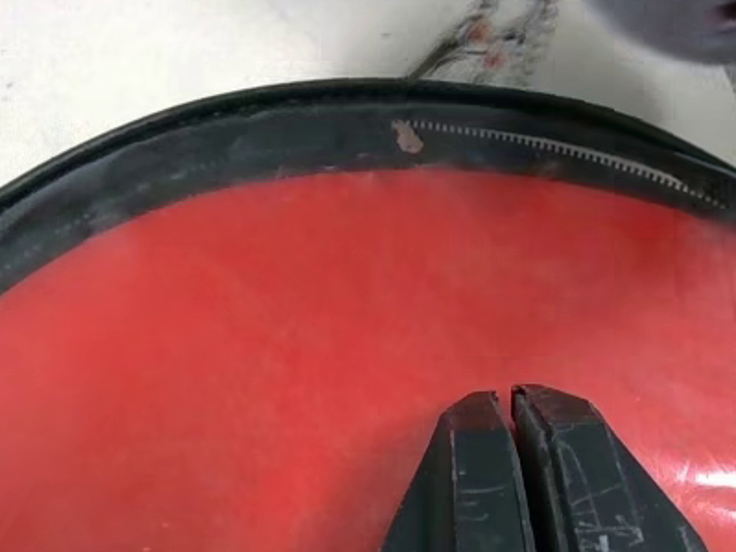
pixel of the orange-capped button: orange-capped button not found
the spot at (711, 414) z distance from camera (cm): 11.0
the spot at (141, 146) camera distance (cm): 13.7
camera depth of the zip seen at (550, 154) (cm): 14.0
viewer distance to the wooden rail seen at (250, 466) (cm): no wooden rail in this image
